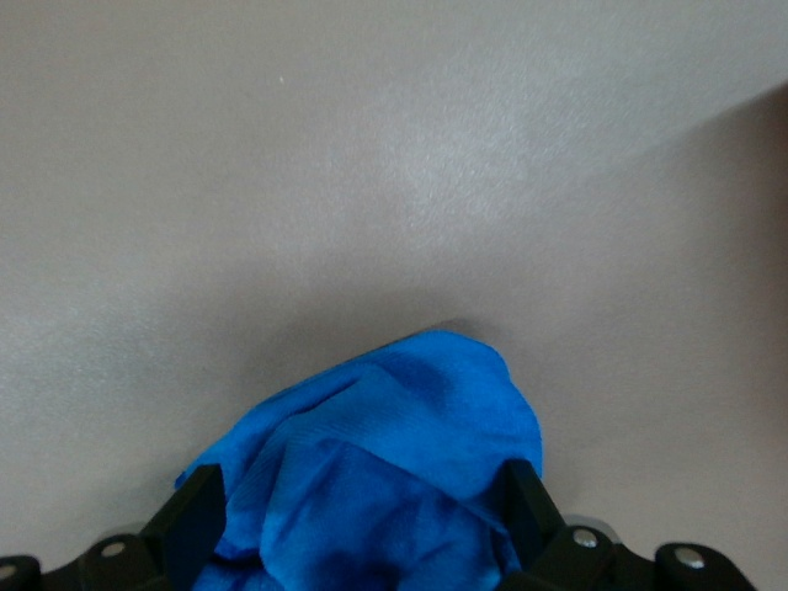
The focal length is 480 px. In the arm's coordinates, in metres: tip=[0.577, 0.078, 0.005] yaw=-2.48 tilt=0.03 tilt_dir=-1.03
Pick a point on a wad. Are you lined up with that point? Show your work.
Wad: pixel (383, 473)
Where the gripper would land: (365, 470)
Offset right in the image ~ 0.006 m
Offset up in the image ~ 0.008 m
Image right, in the arm's axes = (cos(yaw), sin(yaw)) = (cos(-2.48), sin(-2.48)) = (-0.789, -0.614)
Image up, in the arm's axes = (-sin(yaw), cos(yaw)) = (0.614, -0.789)
Move = offset right * image right + offset up * image up = 0.006 * (-0.789, -0.614) + 0.008 * (0.614, -0.789) = (0.000, -0.010) m
Goal = tip + move = (0.577, 0.078) + (0.000, -0.010) = (0.577, 0.068) m
Distance to move = sqrt(0.000**2 + (-0.010)**2) = 0.010 m
Lined up (within 0.02 m)? 0.010 < 0.02, so yes
